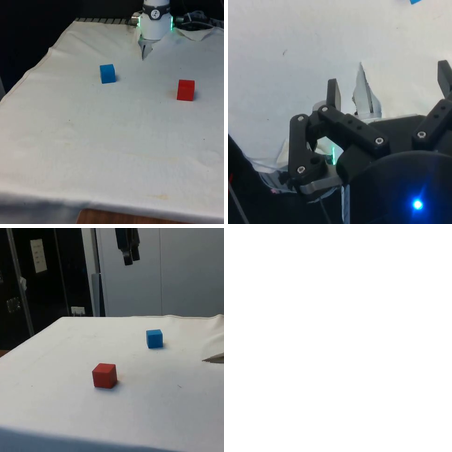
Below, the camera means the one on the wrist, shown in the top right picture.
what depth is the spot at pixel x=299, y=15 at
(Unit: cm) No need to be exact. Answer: 52 cm
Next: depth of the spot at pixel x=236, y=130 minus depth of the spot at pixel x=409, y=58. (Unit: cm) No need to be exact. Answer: 17 cm
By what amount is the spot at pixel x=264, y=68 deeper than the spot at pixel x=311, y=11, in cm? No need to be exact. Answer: 9 cm
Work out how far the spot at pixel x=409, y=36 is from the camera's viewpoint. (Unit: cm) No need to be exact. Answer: 55 cm
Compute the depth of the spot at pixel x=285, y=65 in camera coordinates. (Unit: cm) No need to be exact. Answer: 60 cm
